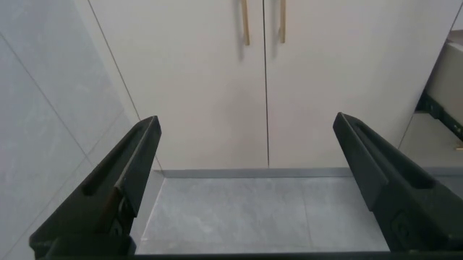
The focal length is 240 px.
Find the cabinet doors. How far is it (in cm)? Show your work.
Location: (217, 87)
Opposite edges: (126, 85), (265, 81)
Span in the image = √((265 − 126)² + (85 − 81)²) = 139 px
True span ≈ 39.8 cm
Distance = focal length × true span / span in the image = 240 × 39.8 / 139 = 68.7 cm
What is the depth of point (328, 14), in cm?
52.9
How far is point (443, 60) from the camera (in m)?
0.562
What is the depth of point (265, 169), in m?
0.939
